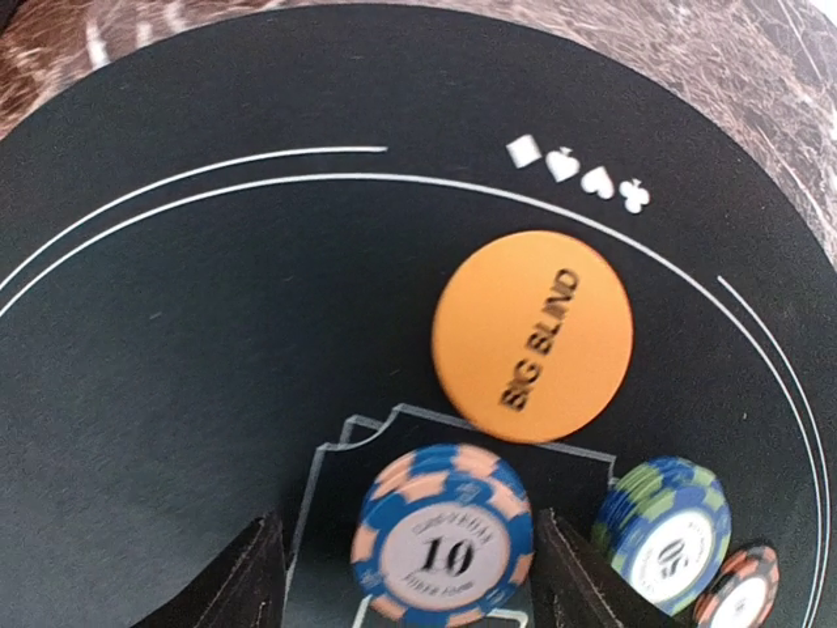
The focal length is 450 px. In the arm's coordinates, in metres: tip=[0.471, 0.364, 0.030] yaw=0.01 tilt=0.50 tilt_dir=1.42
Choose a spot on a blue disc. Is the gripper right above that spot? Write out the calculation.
Blue disc: pixel (442, 546)
Where the gripper would land: (408, 542)
Gap right in the image ≈ 0.007 m
Gap up in the image ≈ 0.002 m
Image right, in the arm's axes = (cos(yaw), sin(yaw)) = (cos(0.01), sin(0.01)) = (1.000, 0.010)
Image up, in the arm's axes = (-sin(yaw), cos(yaw)) = (-0.010, 1.000)
Move = gap right × image right + gap up × image up = 0.007 × (1.000, 0.010) + 0.002 × (-0.010, 1.000) = (0.007, 0.002) m
Target = tip + move = (0.471, 0.364) + (0.007, 0.002) = (0.478, 0.366) m
Distance to move = √(0.007² + 0.002²) = 0.007 m
Lined up (within 0.02 m)? 0.007 < 0.02, so yes
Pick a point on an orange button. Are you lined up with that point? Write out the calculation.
Orange button: pixel (532, 323)
Where the gripper would land: (408, 542)
Gap right in the image ≈ 0.029 m
Gap up in the image ≈ 0.050 m
Image right, in the arm's axes = (cos(yaw), sin(yaw)) = (cos(0.01), sin(0.01)) = (1.000, 0.010)
Image up, in the arm's axes = (-sin(yaw), cos(yaw)) = (-0.010, 1.000)
Move = gap right × image right + gap up × image up = 0.029 × (1.000, 0.010) + 0.050 × (-0.010, 1.000) = (0.029, 0.050) m
Target = tip + move = (0.471, 0.364) + (0.029, 0.050) = (0.500, 0.414) m
Distance to move = √(0.029² + 0.050²) = 0.058 m
Lined up (within 0.02 m)? 0.058 ≥ 0.02, so no
